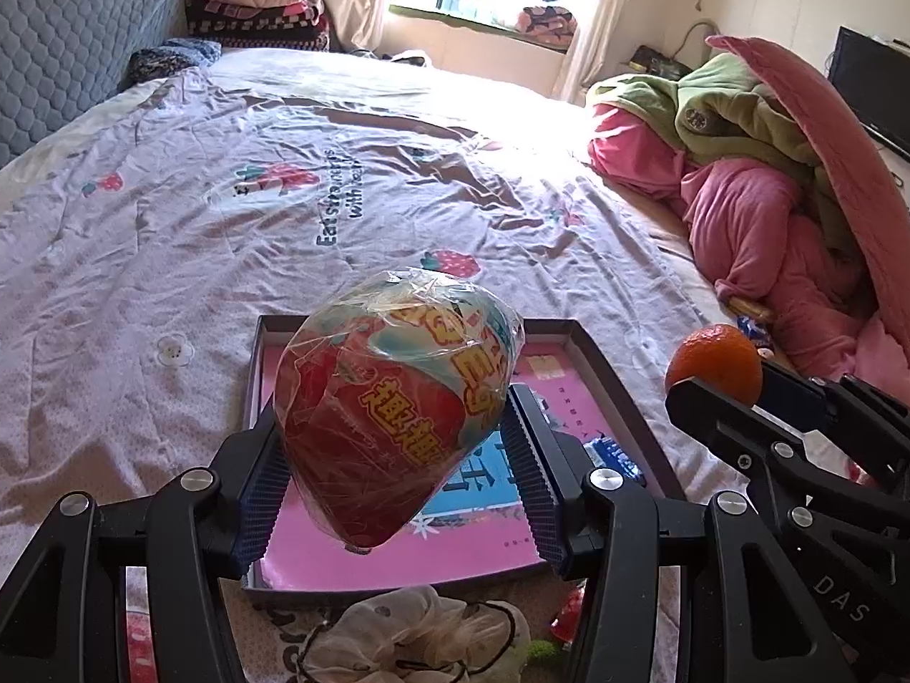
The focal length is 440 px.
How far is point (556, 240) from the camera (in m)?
0.602
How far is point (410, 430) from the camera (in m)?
0.084
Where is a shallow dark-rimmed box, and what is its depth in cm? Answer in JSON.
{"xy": [600, 361], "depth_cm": 38.1}
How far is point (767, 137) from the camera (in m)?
0.616
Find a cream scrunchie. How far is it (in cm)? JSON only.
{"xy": [407, 647], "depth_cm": 16.2}
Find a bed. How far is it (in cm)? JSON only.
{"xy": [128, 233], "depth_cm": 42.2}
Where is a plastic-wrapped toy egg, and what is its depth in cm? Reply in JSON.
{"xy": [391, 403], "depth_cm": 8.4}
